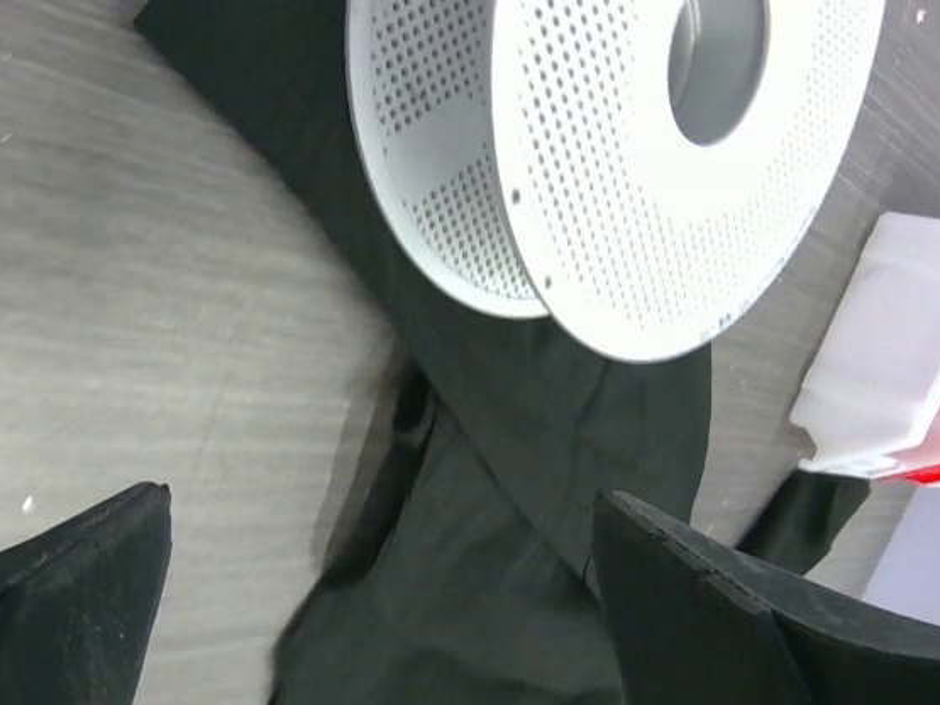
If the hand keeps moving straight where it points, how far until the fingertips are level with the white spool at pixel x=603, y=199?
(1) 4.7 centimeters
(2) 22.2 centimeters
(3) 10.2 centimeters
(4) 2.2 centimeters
(3)
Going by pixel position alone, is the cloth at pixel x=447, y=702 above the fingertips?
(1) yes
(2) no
(2)
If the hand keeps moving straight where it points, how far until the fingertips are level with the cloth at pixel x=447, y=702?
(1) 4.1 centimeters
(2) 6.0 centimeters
(1)
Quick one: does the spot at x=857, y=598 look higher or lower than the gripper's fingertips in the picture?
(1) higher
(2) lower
(2)
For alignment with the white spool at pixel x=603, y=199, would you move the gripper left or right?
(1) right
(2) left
(1)
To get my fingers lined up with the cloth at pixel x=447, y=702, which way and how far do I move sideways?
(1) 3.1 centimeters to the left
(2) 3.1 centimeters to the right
(2)
